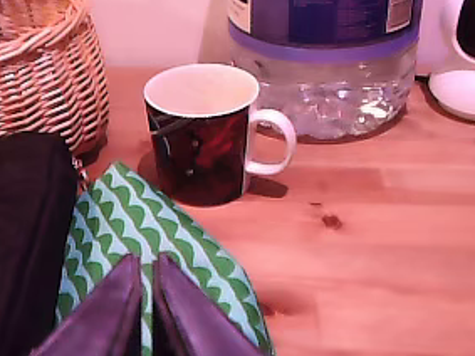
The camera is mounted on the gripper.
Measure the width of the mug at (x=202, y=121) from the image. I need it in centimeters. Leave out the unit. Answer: 9.3
